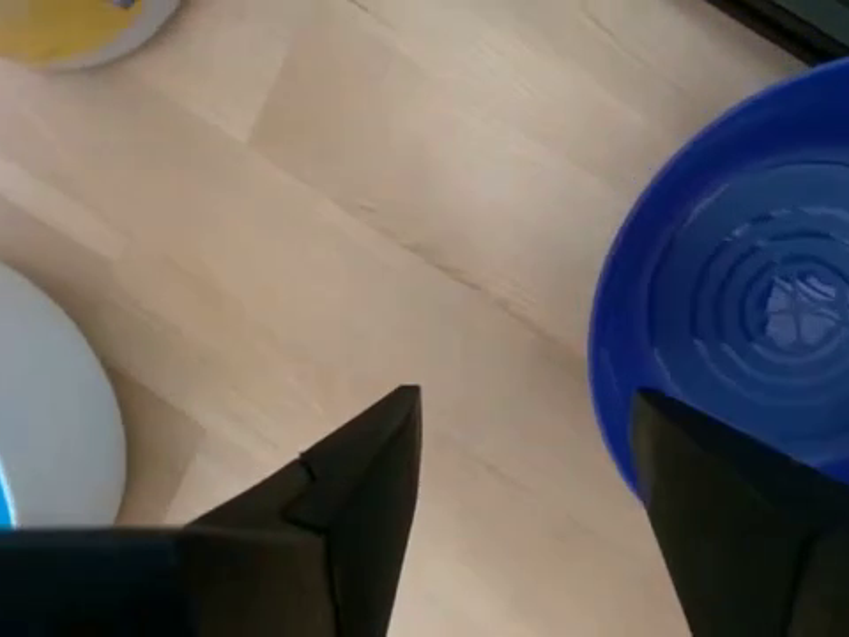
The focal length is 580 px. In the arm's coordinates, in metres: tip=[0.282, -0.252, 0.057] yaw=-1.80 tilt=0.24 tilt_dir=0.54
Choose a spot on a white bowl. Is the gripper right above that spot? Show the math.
White bowl: pixel (4, 344)
Spot straight below the gripper: (553, 336)
Offset right in the picture ≈ -0.150 m
Offset up in the picture ≈ 0.003 m
Picture right, in the arm's axes = (cos(yaw), sin(yaw)) = (cos(-1.80), sin(-1.80)) = (-0.227, -0.974)
Picture up, in the arm's axes = (-sin(yaw), cos(yaw)) = (0.974, -0.227)
Move = offset right × picture right + offset up × picture up = -0.150 × (-0.227, -0.974) + 0.003 × (0.974, -0.227) = (0.037, 0.145) m
New position = tip + move = (0.282, -0.252) + (0.037, 0.145) = (0.319, -0.107) m
Length of the move = √(0.037² + 0.145²) = 0.150 m
Lined up (within 0.02 m)? 0.150 ≥ 0.02, so no
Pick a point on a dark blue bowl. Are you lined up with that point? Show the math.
Dark blue bowl: pixel (821, 301)
Spot straight below the gripper: (553, 336)
Offset right in the picture ≈ 0.078 m
Offset up in the picture ≈ 0.013 m
Picture right, in the arm's axes = (cos(yaw), sin(yaw)) = (cos(-1.80), sin(-1.80)) = (-0.227, -0.974)
Picture up, in the arm's axes = (-sin(yaw), cos(yaw)) = (0.974, -0.227)
Move = offset right × picture right + offset up × picture up = 0.078 × (-0.227, -0.974) + 0.013 × (0.974, -0.227) = (-0.005, -0.079) m
New position = tip + move = (0.282, -0.252) + (-0.005, -0.079) = (0.277, -0.331) m
Length of the move = √((-0.005)² + (-0.079)²) = 0.079 m
Lined up (within 0.02 m)? 0.079 ≥ 0.02, so no
